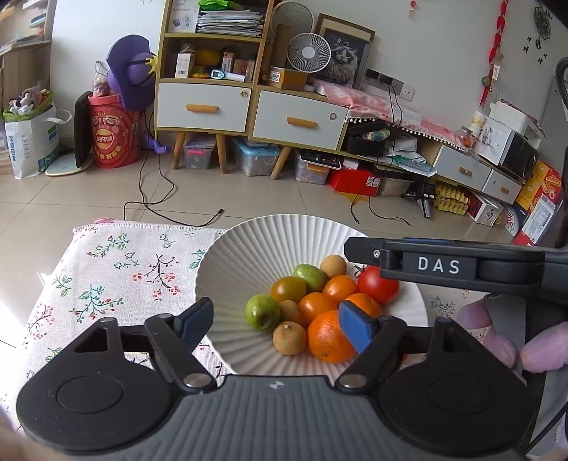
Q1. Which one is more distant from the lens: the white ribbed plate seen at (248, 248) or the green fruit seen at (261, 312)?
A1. The white ribbed plate.

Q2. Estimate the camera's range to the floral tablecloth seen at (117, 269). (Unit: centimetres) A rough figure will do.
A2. 23 cm.

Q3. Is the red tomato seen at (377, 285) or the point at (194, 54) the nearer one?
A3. The red tomato seen at (377, 285).

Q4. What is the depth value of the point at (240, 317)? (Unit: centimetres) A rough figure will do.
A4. 20 cm.

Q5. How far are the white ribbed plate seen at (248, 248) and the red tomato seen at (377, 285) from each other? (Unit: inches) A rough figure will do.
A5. 5 in.

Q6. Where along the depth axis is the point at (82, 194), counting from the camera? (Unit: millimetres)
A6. 818 mm.

